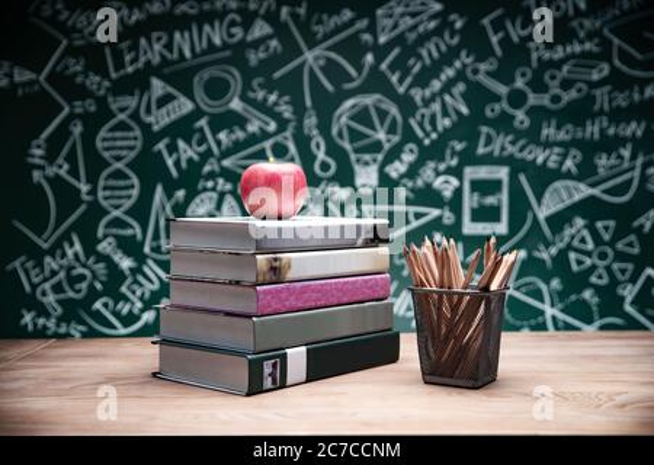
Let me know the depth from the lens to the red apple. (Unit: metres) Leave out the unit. 1.36
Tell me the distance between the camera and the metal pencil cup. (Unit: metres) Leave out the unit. 1.26
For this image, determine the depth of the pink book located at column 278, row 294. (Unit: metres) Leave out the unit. 1.27
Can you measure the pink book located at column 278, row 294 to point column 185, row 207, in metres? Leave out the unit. 0.43
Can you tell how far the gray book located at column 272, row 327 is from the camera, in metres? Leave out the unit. 1.26
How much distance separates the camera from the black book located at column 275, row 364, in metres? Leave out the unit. 1.25
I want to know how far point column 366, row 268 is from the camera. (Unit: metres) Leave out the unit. 1.40
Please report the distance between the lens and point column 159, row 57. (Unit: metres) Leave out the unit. 1.64
